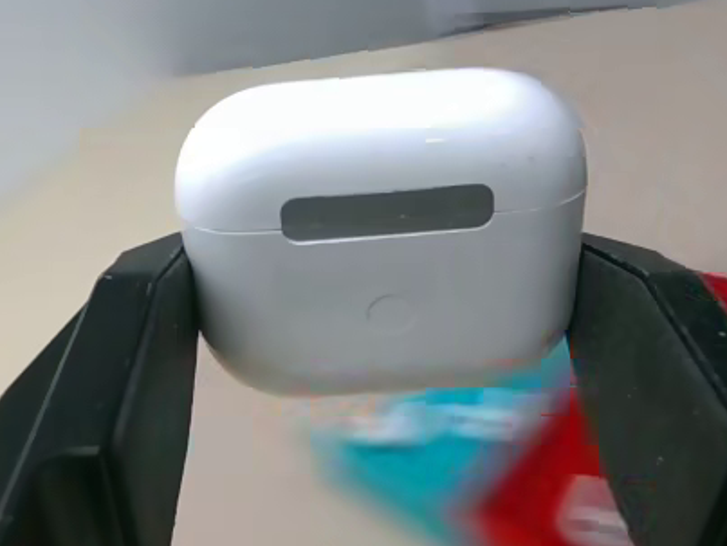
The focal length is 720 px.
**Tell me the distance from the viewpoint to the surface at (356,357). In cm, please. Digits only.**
9.3

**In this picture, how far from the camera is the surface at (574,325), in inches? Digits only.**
3.8

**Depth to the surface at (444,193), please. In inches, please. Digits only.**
3.3

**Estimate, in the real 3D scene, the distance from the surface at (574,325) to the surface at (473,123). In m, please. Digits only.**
0.031

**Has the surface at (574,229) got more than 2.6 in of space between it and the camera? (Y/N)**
Y

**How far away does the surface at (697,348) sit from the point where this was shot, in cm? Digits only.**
7.0

